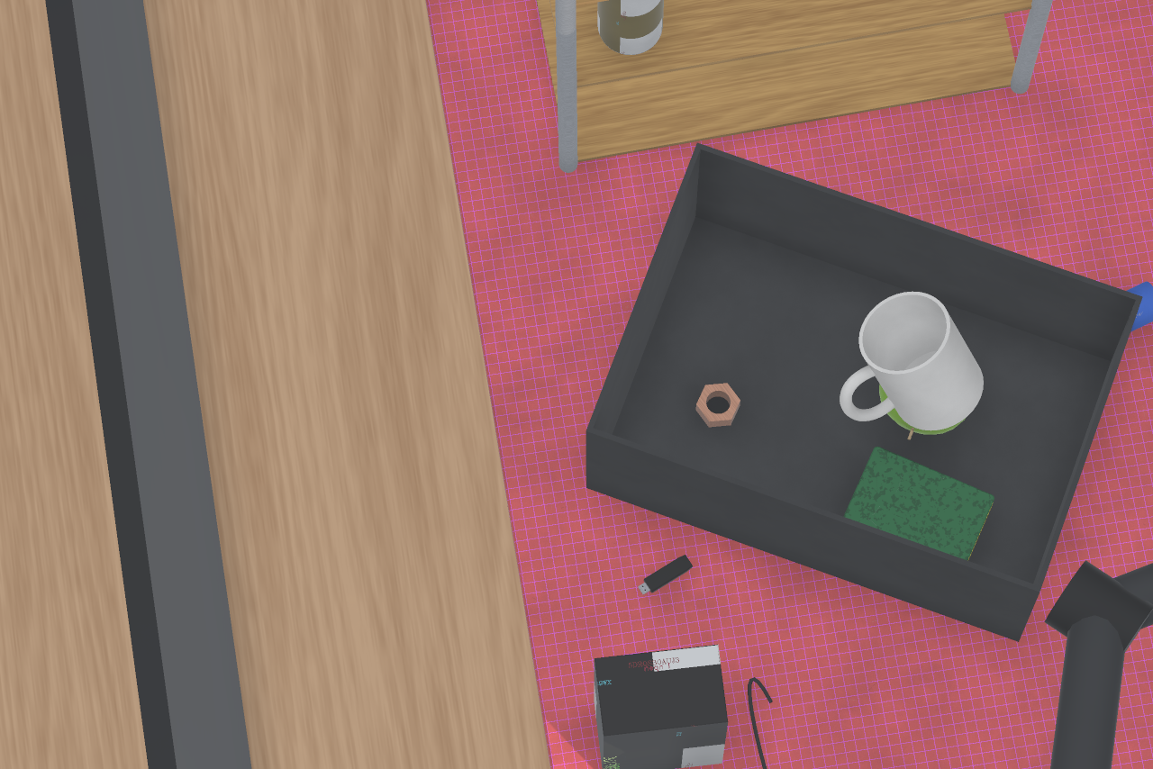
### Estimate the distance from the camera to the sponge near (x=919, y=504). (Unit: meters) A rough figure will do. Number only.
3.4

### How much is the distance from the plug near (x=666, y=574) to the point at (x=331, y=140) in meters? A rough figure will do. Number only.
1.0

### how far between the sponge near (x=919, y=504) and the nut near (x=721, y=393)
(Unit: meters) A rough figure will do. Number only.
0.2

